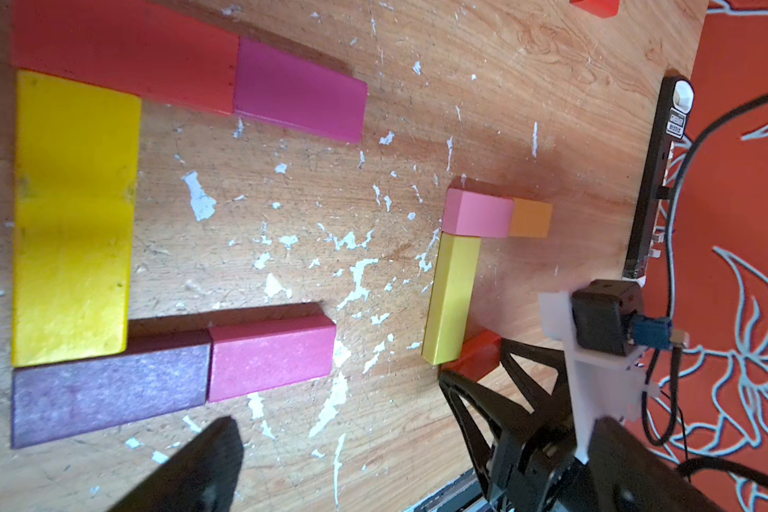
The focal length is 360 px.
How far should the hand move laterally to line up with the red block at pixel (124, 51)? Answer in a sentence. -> Seen from the wrist camera, the red block at pixel (124, 51) is offset from the fingertips by 9.6 centimeters left.
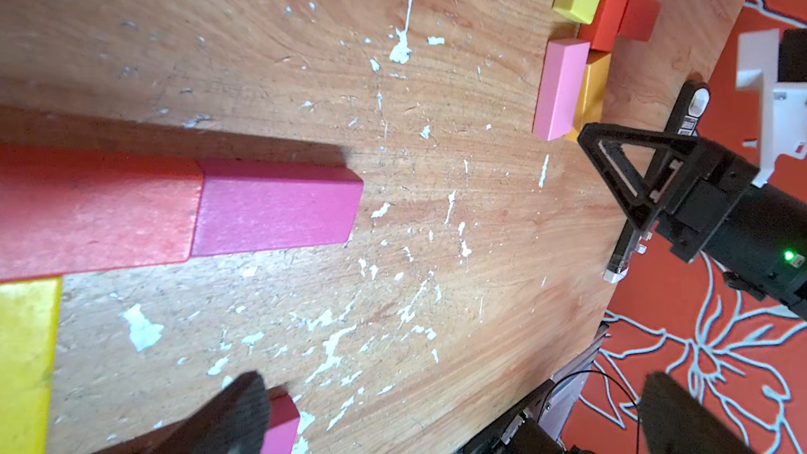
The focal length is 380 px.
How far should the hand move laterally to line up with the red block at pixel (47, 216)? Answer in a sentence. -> Seen from the wrist camera, the red block at pixel (47, 216) is offset from the fingertips by 10.2 centimeters left.
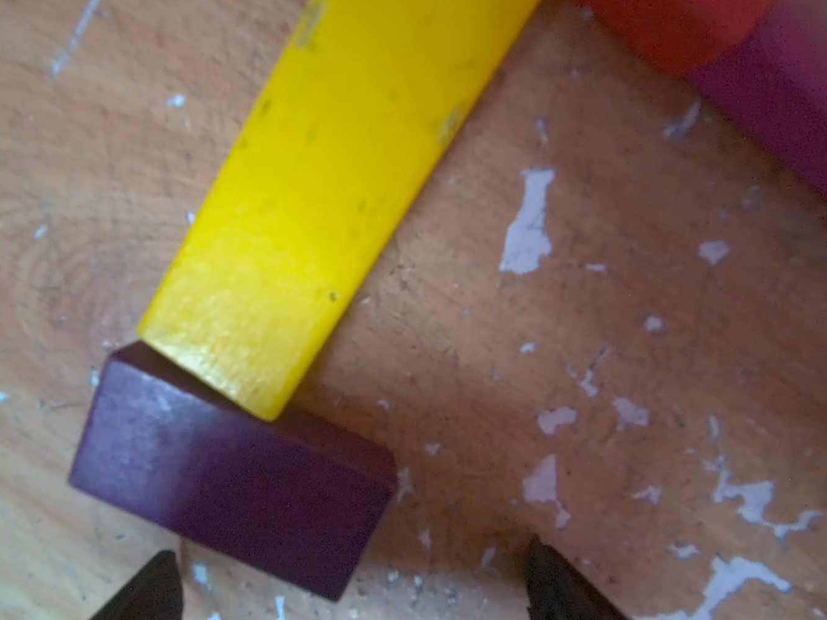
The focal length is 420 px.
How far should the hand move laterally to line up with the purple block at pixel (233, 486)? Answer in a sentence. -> Seen from the wrist camera, the purple block at pixel (233, 486) is offset from the fingertips by 2.4 centimeters left.
